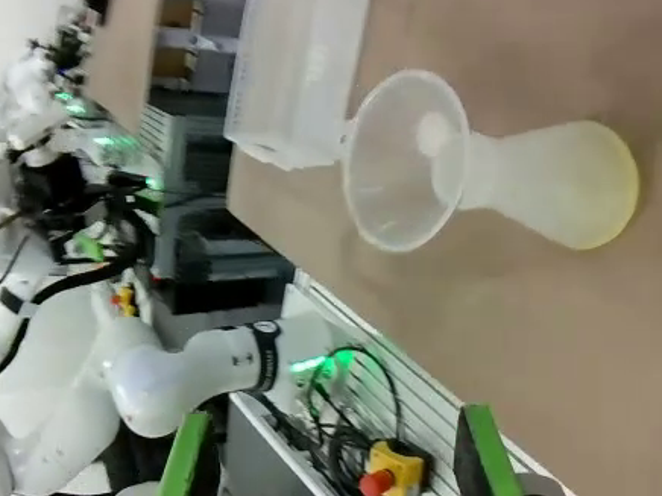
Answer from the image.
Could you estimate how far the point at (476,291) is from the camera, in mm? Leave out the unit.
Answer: 536
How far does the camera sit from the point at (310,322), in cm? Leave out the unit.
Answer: 96.8
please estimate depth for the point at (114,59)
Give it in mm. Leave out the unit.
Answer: 1931
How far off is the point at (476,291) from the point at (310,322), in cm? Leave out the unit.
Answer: 47.7
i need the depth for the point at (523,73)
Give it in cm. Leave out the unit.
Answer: 47.7
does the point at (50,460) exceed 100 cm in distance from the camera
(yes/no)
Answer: No.
